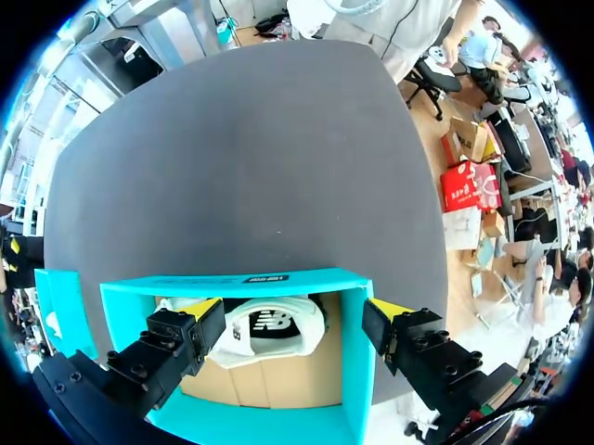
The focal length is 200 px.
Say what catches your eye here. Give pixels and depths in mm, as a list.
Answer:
- white shoe (264,330): 255 mm

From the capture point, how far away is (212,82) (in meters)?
0.37

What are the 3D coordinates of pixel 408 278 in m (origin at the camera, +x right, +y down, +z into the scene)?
(0.207, 0.094, 0.307)

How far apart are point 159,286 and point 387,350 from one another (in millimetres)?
234

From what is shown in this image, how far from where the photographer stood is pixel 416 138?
13.47 inches

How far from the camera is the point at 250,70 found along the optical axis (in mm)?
373

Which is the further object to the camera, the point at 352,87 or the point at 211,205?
the point at 352,87

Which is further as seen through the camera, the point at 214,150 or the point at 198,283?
the point at 214,150

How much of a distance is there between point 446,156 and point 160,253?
1745mm

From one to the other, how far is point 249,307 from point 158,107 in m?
0.56

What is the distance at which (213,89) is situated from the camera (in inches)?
14.45

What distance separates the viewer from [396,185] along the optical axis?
1.079 feet

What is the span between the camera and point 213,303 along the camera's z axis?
99 millimetres

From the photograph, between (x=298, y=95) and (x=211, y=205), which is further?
(x=298, y=95)

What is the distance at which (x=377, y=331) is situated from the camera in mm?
85

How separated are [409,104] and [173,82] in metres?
1.60

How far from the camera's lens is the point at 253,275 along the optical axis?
29.1 cm

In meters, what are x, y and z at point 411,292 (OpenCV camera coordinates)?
(0.215, 0.121, 0.304)
